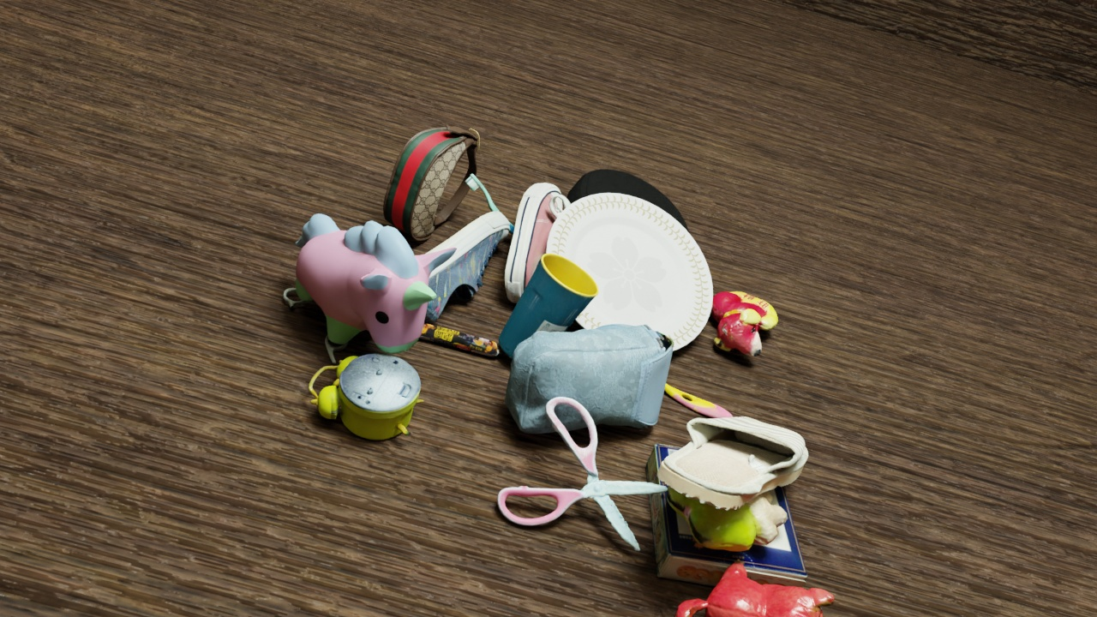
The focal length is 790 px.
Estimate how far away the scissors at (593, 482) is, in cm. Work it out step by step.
Opposite edges: (518, 487), (637, 550)
Real size across the line of sight ~ 13.6 cm
Size in pixels = sqrt((637 - 518)**2 + (550 - 487)**2) = 135 px
Depth = focal length * real size / size in pixels = 790 * 13.6 / 135 = 79.6 cm
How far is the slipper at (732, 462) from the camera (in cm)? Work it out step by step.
Opposite edges: (661, 463), (806, 462)
Real size across the line of sight ~ 14.6 cm
Size in pixels = sqrt((806 - 661)**2 + (463 - 462)**2) = 145 px
Depth = focal length * real size / size in pixels = 790 * 14.6 / 145 = 79.5 cm
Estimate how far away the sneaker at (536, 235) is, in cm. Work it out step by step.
Opposite edges: (559, 188), (506, 294)
Real size across the line of sight ~ 16.3 cm
Size in pixels = sqrt((559 - 506)**2 + (294 - 188)**2) = 119 px
Depth = focal length * real size / size in pixels = 790 * 16.3 / 119 = 108.2 cm
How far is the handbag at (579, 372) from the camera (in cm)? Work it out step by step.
Opposite edges: (507, 380), (669, 372)
Real size across the line of sight ~ 18.2 cm
Size in pixels = sqrt((669 - 507)**2 + (380 - 372)**2) = 162 px
Depth = focal length * real size / size in pixels = 790 * 18.2 / 162 = 88.8 cm
